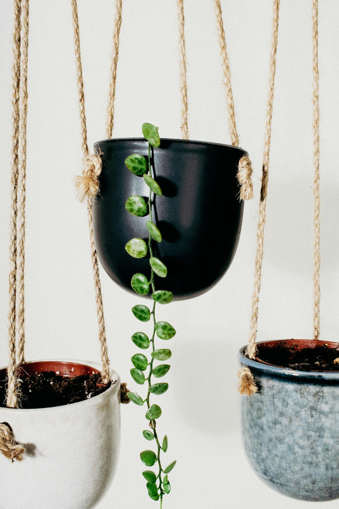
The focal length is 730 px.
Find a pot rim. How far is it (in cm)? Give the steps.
Location: (172, 139)
Opposite edges: (95, 142), (246, 151)
Size in pixels = √((246 − 95)² + (151 − 142)²) = 151 px
Actual size ≈ 13.1 cm
Distance from the camera = focal length × actual size ÷ size in pixels = 730 × 13.1 ÷ 151 = 63.3 cm
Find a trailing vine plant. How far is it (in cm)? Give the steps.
Location: (143, 315)
Opposite edges: (143, 126), (161, 505)
Size in pixels = √((161 − 143)² + (505 − 126)²) = 379 px
Actual size ≈ 33.2 cm
Distance from the camera = focal length × actual size ÷ size in pixels = 730 × 33.2 ÷ 379 = 63.9 cm
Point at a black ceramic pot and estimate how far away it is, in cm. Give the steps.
Location: (175, 213)
Opposite edges: (133, 138), (210, 286)
Size in pixels = √((210 − 133)² + (286 − 138)²) = 167 px
Actual size ≈ 14.8 cm
Distance from the camera = focal length × actual size ÷ size in pixels = 730 × 14.8 ÷ 167 = 64.7 cm
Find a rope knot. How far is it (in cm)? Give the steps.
Location: (89, 177)
Opposite edges: (83, 201), (95, 153)
Size in pixels = √((95 − 83)² + (201 − 153)²) = 49 px
Actual size ≈ 4.5 cm
Distance from the camera = focal length × actual size ÷ size in pixels = 730 × 4.5 ÷ 49 = 67.0 cm
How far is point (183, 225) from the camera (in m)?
0.637
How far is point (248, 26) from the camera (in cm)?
97.1
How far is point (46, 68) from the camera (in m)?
0.986
